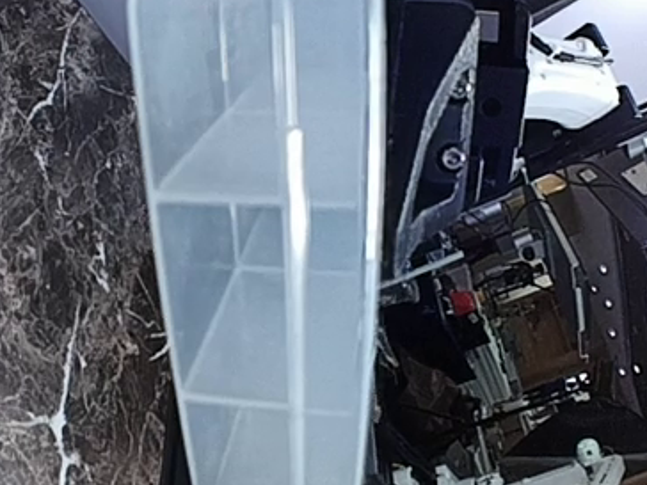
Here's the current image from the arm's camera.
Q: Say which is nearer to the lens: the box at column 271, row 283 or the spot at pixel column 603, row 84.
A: The box at column 271, row 283.
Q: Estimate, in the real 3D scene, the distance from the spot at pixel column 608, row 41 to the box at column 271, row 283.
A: About 82.3 centimeters.
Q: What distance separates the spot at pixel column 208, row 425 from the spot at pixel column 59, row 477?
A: About 34.5 centimeters.
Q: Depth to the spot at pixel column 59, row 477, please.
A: About 35.1 centimeters.
